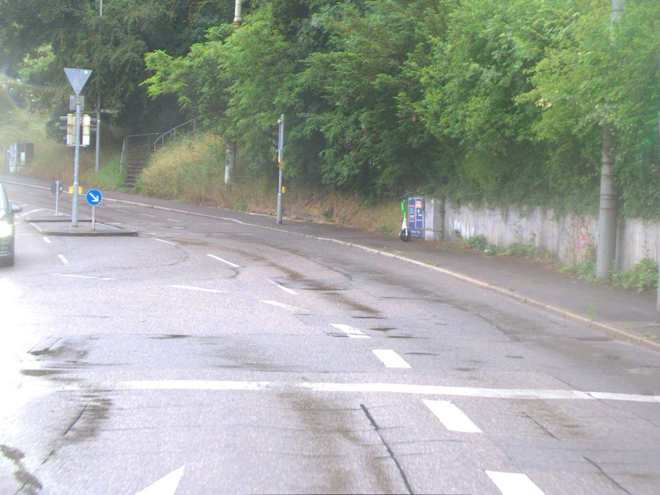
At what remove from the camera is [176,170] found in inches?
2152

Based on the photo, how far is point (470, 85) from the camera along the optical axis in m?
29.7

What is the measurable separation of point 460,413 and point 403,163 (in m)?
29.5

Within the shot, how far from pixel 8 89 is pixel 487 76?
50.7m

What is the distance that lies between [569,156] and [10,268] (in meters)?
10.8

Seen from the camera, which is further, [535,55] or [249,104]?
[249,104]

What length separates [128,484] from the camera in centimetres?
779

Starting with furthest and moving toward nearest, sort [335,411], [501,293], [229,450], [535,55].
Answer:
[535,55], [501,293], [335,411], [229,450]

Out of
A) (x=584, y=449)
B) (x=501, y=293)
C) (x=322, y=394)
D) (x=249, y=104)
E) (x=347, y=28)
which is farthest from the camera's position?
(x=249, y=104)

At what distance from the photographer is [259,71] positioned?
4530 centimetres

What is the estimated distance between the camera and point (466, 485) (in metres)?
7.98

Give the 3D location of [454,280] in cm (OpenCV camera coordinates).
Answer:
(226, 59, 2562)

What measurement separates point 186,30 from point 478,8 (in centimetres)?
3356

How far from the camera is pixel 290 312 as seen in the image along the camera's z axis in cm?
1916

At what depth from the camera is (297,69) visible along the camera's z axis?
144ft

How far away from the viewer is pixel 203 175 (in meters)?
52.6

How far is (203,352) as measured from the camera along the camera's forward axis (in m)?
14.5

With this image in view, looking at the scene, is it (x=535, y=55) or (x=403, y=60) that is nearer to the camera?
(x=535, y=55)

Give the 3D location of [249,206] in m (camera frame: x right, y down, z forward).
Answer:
(-2.80, -1.41, 49.30)

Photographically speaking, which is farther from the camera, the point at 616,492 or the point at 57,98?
the point at 57,98

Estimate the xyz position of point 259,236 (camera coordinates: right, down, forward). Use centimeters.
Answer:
(-186, -28, 3731)

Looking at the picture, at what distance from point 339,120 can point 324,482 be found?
33483 mm

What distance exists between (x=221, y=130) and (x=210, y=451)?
47.8 metres
